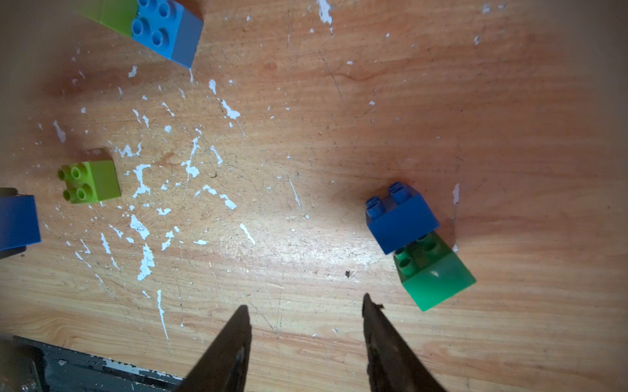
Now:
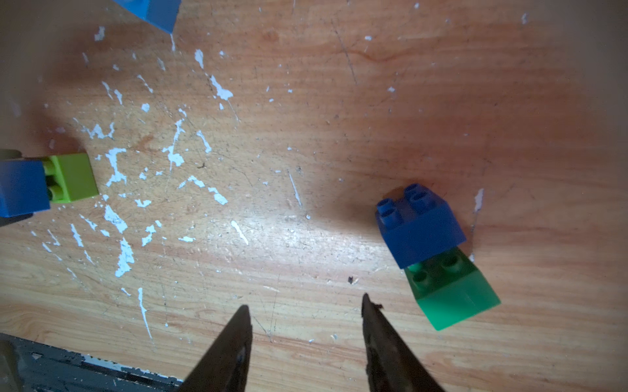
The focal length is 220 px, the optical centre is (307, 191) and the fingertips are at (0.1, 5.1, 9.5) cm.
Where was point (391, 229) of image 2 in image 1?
[375, 219]
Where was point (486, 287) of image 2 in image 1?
[462, 268]
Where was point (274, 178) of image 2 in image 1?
[276, 183]
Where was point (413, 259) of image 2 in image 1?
[395, 244]
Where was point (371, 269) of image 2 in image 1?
[366, 262]
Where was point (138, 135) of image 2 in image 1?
[161, 152]
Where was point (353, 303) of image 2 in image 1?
[351, 297]
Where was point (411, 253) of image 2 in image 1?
[393, 240]
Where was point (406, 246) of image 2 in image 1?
[388, 233]
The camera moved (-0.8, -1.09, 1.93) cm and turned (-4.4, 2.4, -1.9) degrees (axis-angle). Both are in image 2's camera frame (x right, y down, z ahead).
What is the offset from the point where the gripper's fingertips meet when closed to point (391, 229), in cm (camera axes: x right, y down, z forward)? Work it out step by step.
Match in image 1: (375, 219)
Lens distortion: small
Without the rotation = (375, 219) rotated by (4.4, -2.4, 1.9) degrees = (364, 204)
Disparity in x = 364 - 391 = -27 px
Pixels from centre = 364 - 307 = 57 px
Depth = (focal length * move right - pixels from centre * move ahead) / disparity = (220 * (-0.8) - 57 * 1.93) / (-27) = (-176 - 110.01) / (-27) = -286.01 / (-27) = 10.6 cm
Right of the camera = (x - centre x) * depth / focal length = (391 - 307) * 10.6 / 220 = 4.0 cm
Down from the camera = (y - centre y) * depth / focal length = (229 - 191) * 10.6 / 220 = 1.8 cm
From the fingertips = (right, down, depth) - fingertips = (4.0, 1.8, 10.6) - (0.1, 5.1, 9.5) = (3.9, -3.3, 1.1) cm
Between the fingers? no
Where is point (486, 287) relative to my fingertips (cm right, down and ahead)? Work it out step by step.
Match in image 1: (462, 268)
Lens distortion: small
Without the rotation = (462, 268) rotated by (4.4, -2.4, 1.9) degrees = (443, 252)
Disparity in x = 443 - 486 = -43 px
Pixels from centre = 443 - 307 = 136 px
Depth = (focal length * move right - pixels from centre * move ahead) / disparity = (220 * (-0.8) - 136 * 1.93) / (-43) = (-176 - 262.48) / (-43) = -438.48 / (-43) = 10.2 cm
Right of the camera ≈ 8.3 cm
Down from the camera ≈ 4.2 cm
From the fingertips = (right, down, depth) - fingertips = (8.3, 4.2, 10.2) - (0.1, 5.1, 9.5) = (8.2, -0.9, 0.7) cm
Between the fingers? no
